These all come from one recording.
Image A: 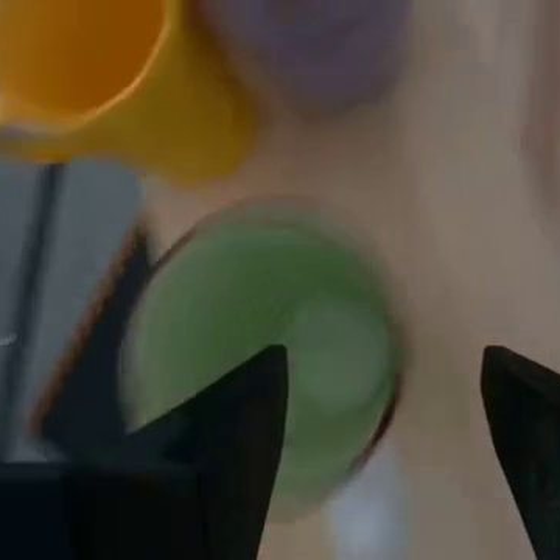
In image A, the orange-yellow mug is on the left.
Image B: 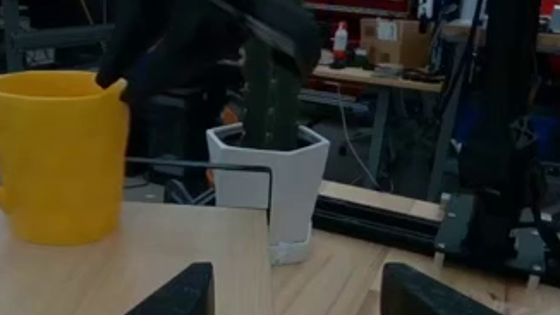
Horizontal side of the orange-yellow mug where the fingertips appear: right
